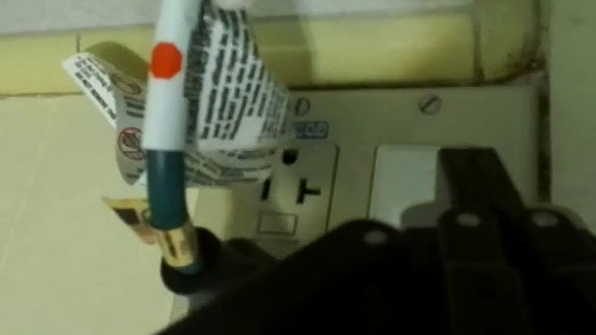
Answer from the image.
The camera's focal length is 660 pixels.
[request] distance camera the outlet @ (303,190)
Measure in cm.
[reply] 21.7 centimetres.
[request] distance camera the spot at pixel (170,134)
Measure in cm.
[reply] 14.6 centimetres.
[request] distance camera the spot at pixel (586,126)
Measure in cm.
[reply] 18.6 centimetres.
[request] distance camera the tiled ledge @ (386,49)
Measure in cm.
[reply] 21.4 centimetres.
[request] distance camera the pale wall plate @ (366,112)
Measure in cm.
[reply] 22.0 centimetres.
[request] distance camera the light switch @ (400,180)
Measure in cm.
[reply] 20.6 centimetres.
